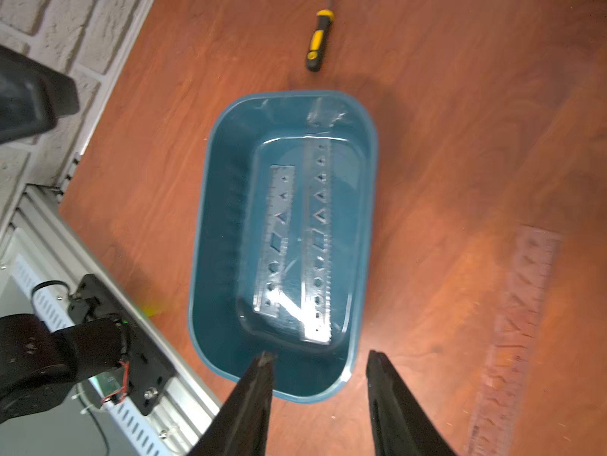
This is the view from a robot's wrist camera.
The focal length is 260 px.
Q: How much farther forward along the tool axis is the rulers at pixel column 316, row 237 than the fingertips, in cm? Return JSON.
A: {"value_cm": 17.6}
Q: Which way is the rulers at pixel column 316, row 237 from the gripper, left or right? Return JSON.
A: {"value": "left"}
